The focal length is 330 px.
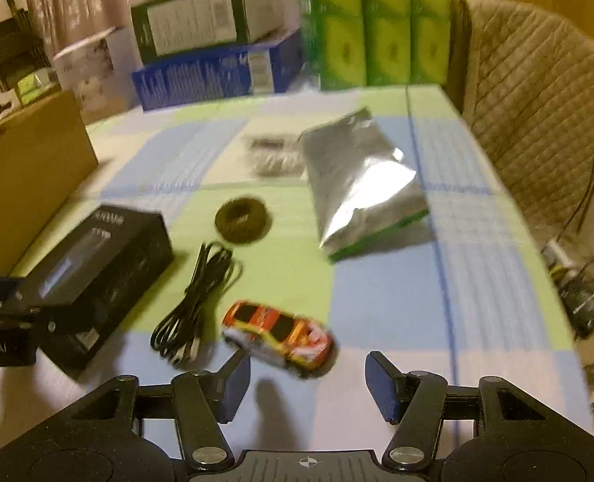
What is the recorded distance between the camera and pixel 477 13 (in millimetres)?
450

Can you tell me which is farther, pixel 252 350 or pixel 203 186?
pixel 203 186

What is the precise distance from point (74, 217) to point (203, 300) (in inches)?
9.90

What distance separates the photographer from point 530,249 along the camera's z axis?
22.7 cm

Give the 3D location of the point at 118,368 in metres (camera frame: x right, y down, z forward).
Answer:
(-0.119, 0.080, 0.186)

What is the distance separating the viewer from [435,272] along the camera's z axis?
220 mm

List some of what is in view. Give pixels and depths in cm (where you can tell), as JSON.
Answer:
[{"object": "cable", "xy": [196, 299]}, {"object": "shaver box", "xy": [101, 273], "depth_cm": 19.1}, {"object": "toy car", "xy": [279, 333], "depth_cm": 17.4}]

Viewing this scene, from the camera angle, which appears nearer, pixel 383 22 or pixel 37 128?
pixel 37 128

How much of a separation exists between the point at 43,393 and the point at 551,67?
90.2cm

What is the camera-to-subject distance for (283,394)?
0.167m

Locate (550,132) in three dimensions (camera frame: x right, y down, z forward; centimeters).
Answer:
(54.6, -25.8, 55.6)

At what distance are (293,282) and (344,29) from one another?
0.431 metres

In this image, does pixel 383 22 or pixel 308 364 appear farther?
pixel 383 22

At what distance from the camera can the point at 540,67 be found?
0.479m

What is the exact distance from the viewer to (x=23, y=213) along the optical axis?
0.964 feet

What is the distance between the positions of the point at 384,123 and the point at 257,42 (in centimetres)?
27.0

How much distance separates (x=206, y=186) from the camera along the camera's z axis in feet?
1.108

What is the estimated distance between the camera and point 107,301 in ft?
0.649
